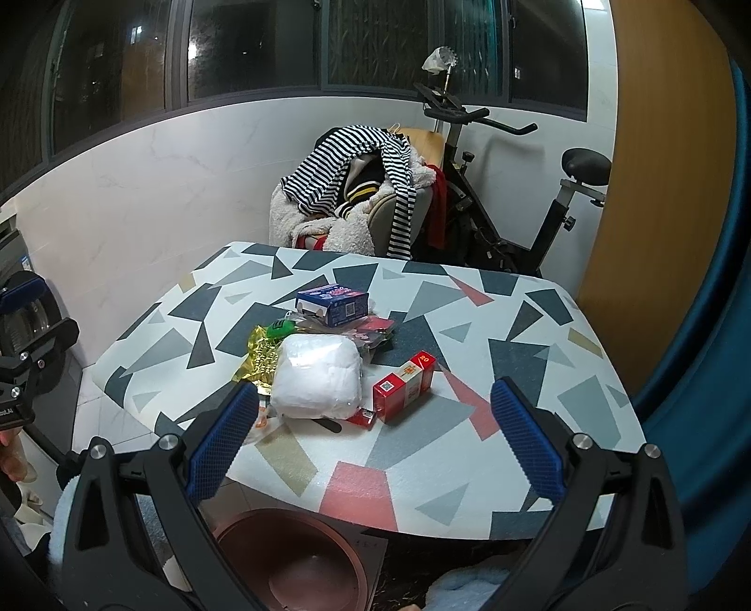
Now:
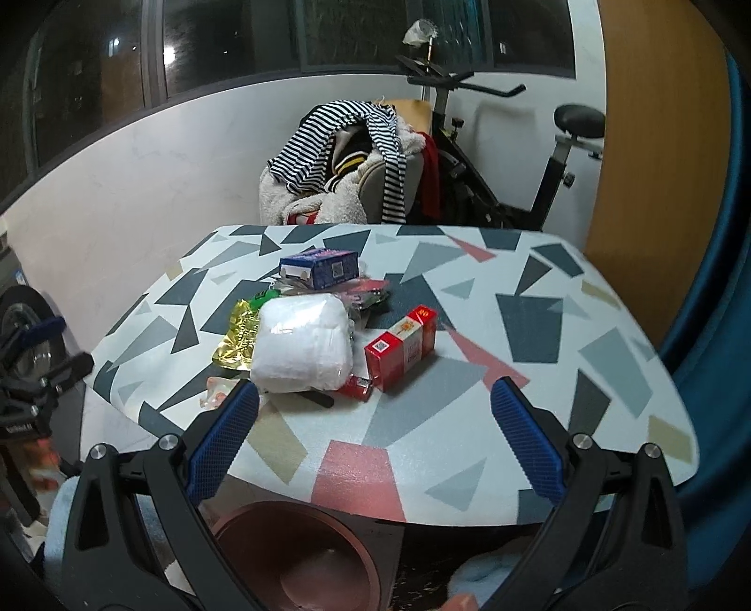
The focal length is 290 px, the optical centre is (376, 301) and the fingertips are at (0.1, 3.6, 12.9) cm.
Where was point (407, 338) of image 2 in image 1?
[409, 380]
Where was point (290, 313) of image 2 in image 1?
[309, 350]
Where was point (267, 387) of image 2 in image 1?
[285, 412]
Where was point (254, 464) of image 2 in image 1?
[268, 476]
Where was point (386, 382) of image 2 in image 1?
[387, 415]
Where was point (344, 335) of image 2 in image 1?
[356, 374]
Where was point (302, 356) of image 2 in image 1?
[320, 390]
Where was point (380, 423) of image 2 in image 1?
[382, 448]
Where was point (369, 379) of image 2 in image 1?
[373, 411]
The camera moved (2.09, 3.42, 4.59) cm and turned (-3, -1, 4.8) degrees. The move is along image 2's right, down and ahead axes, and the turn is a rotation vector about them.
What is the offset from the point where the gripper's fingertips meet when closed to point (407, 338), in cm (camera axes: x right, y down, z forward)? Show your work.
In image 1: (409, 380)
Lens distortion: too large to triangulate
Estimated depth ≈ 28.3 cm
Right of the camera = (x − centre x) × depth / focal length = (407 − 376) × 28.3 / 290 = 3.0 cm
Down from the camera = (y − centre y) × depth / focal length = (338 − 301) × 28.3 / 290 = 3.6 cm
From the fingertips = (right, down, depth) − fingertips = (3.0, 3.6, 28.3) − (0.1, 3.6, 12.9) = (2.9, 0.0, 15.4) cm
Between the fingers? no
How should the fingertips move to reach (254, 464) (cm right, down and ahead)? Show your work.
In image 1: (268, 476)
Lens distortion: too large to triangulate
Estimated depth ≈ 23.3 cm
Right of the camera ≈ -12.0 cm
Down from the camera ≈ 16.0 cm
From the fingertips = (right, down, depth) − fingertips = (-12.0, 16.0, 23.3) − (0.1, 3.6, 12.9) = (-12.1, 12.4, 10.4) cm
Between the fingers? no
